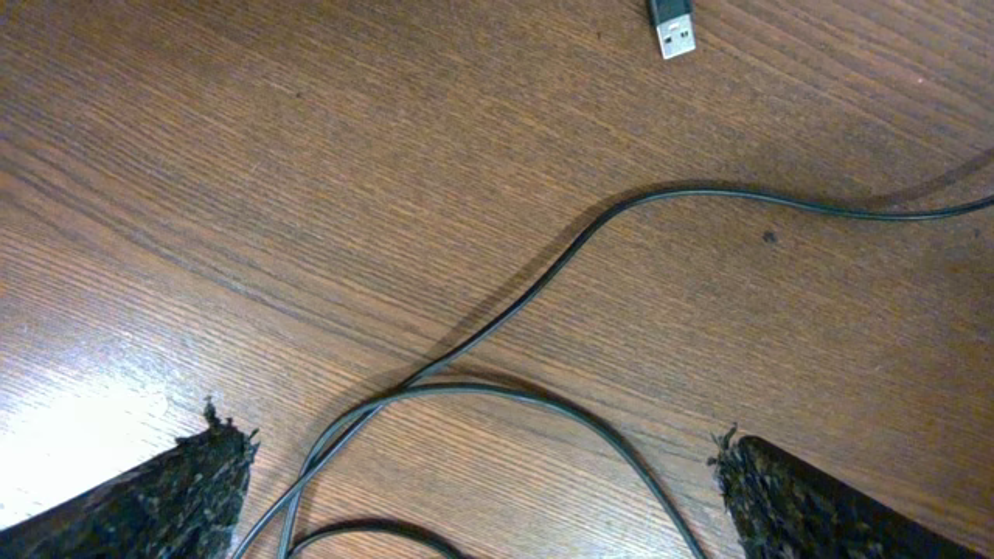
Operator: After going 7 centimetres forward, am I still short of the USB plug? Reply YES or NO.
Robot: YES
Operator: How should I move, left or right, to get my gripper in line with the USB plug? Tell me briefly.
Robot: From what I can see, right.
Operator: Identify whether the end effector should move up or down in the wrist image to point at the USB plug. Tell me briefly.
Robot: Go up to aim at the USB plug.
